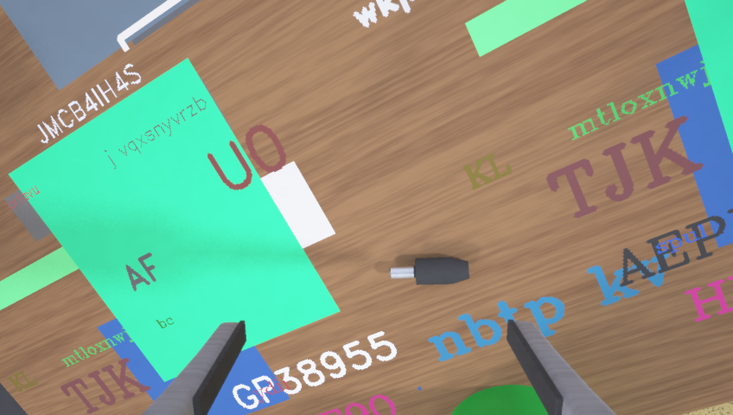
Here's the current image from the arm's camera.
hand move to the surface at column 721, row 200:
0.127 metres to the right, then 0.030 metres up, then 0.044 metres forward
lateral and vertical gripper move to the surface at column 444, row 117:
0.026 metres to the right, then 0.059 metres up
TCP lateral offset to the plug:
0.023 metres to the right
fingertip-to-surface at column 331, row 301 lateral offset:
0.020 metres to the left
approach-axis distance from the gripper tips to the plug:
0.049 metres
